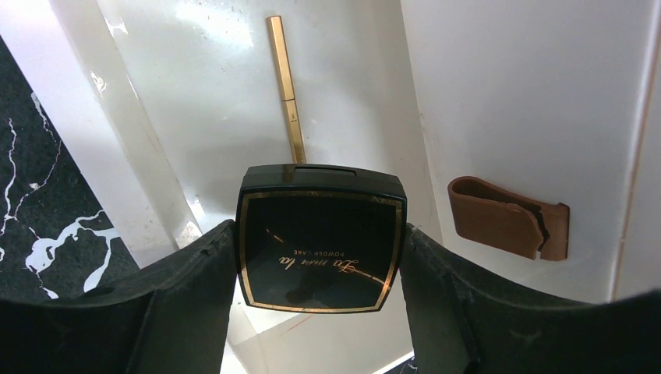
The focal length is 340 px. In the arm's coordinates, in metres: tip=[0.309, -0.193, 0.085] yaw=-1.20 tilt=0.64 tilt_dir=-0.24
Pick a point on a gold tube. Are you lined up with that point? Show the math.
Gold tube: at (276, 31)
Spot straight below the gripper: (319, 230)
Error right in the image ≈ 0.001 m
Error up in the image ≈ 0.085 m
Image right, in the arm's axes = (cos(yaw), sin(yaw)) = (cos(-1.20), sin(-1.20)) = (0.362, -0.932)
Image up, in the arm's axes = (-sin(yaw), cos(yaw)) = (0.932, 0.362)
Move = error right × image right + error up × image up = 0.001 × (0.362, -0.932) + 0.085 × (0.932, 0.362) = (0.080, 0.030) m
New position = tip + move = (0.309, -0.193) + (0.080, 0.030) = (0.389, -0.163) m
Distance to move = √(0.080² + 0.030²) = 0.085 m
Lined up (within 0.02 m)? 0.085 ≥ 0.02, so no
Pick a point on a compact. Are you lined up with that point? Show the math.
Compact: at (322, 212)
Spot straight below the gripper: (319, 230)
Error right in the image ≈ -0.008 m
Error up in the image ≈ 0.019 m
Image right, in the arm's axes = (cos(yaw), sin(yaw)) = (cos(-1.20), sin(-1.20)) = (0.362, -0.932)
Image up, in the arm's axes = (-sin(yaw), cos(yaw)) = (0.932, 0.362)
Move = error right × image right + error up × image up = -0.008 × (0.362, -0.932) + 0.019 × (0.932, 0.362) = (0.015, 0.014) m
New position = tip + move = (0.309, -0.193) + (0.015, 0.014) = (0.324, -0.179) m
Distance to move = √(0.015² + 0.014²) = 0.021 m
Lined up (within 0.02 m)? 0.021 ≥ 0.02, so no
